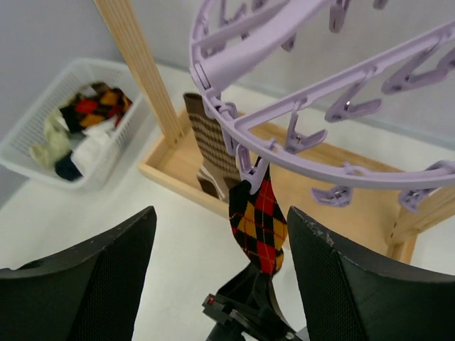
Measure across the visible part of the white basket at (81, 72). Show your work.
Real size ~ 25.6 cm
Edge pixels: (37, 98), (123, 151)
Size in pixels = sqrt((123 - 37)**2 + (151 - 98)**2) = 101 px
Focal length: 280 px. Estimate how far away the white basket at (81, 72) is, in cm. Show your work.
Depth = focal length * real size / size in pixels = 280 * 25.6 / 101 = 71.0 cm
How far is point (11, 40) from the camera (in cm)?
63.5
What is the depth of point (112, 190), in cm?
66.8
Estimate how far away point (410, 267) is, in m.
0.074
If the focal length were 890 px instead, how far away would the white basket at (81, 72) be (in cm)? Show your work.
Depth = focal length * real size / size in pixels = 890 * 25.6 / 101 = 225.6 cm
